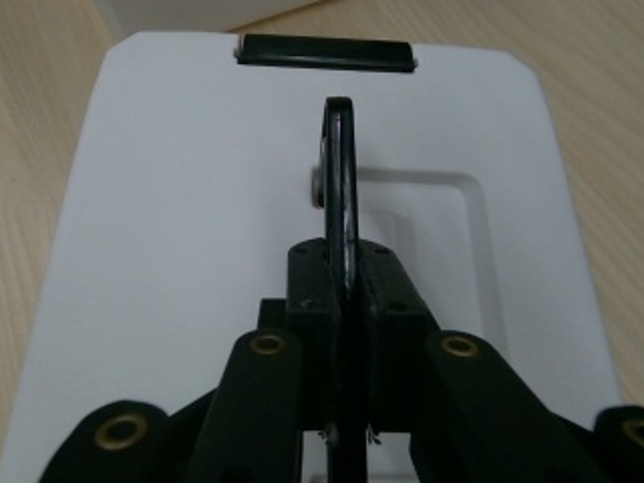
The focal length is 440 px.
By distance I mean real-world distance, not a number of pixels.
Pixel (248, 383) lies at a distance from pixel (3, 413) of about 17.3 cm.
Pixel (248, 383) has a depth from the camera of 6.1 cm.
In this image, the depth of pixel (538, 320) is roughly 12.4 cm.
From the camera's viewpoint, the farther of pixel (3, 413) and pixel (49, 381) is pixel (3, 413).
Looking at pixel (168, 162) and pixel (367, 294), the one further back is pixel (168, 162).
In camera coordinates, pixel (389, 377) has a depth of 7.6 cm.
